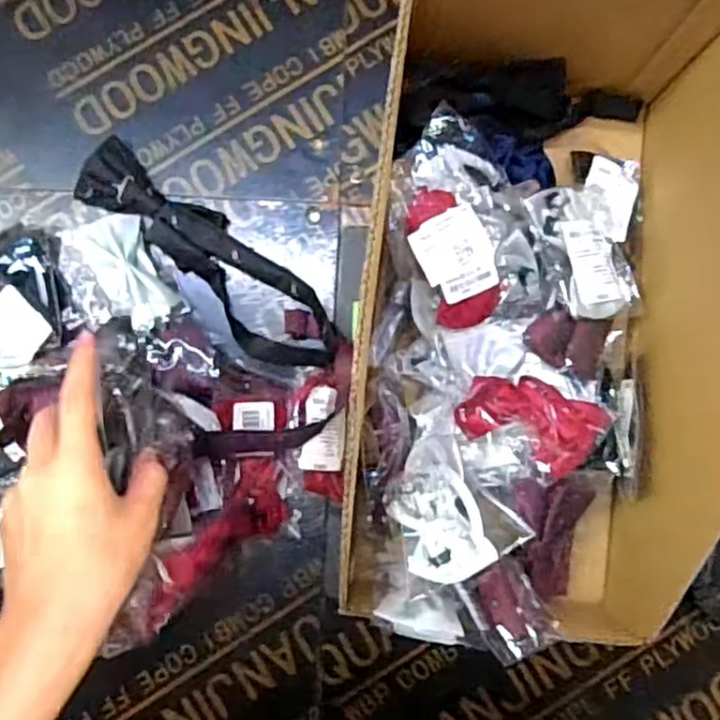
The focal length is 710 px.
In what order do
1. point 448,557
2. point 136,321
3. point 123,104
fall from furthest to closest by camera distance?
point 123,104 > point 136,321 > point 448,557

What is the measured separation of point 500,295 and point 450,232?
62 millimetres

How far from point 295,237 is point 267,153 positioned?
71 mm

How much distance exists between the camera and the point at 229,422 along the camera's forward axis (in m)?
0.51

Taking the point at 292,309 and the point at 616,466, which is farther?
the point at 292,309

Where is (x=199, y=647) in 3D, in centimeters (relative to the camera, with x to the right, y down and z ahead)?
(-11.9, 21.2, 52.5)

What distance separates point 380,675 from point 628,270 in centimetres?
34.9

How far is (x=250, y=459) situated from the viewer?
0.52 metres

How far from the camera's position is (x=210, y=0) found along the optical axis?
22.21 inches

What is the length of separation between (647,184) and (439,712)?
0.42 metres

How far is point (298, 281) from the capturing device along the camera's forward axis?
0.54 metres

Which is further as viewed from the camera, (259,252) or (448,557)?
(259,252)

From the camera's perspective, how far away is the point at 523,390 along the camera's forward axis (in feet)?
1.55

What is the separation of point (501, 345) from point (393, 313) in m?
0.08

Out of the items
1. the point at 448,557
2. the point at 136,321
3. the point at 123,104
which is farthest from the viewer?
the point at 123,104

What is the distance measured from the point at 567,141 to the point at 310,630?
0.42 meters

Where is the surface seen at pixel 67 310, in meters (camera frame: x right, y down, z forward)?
(-0.214, -0.036, 0.519)

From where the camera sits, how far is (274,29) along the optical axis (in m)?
0.56

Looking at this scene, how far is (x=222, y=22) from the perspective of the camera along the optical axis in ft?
1.85

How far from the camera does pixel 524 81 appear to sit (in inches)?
20.12

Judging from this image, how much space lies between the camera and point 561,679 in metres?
0.53

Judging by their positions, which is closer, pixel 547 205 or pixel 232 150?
pixel 547 205

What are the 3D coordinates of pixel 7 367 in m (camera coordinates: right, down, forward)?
(-0.254, 0.006, 0.510)
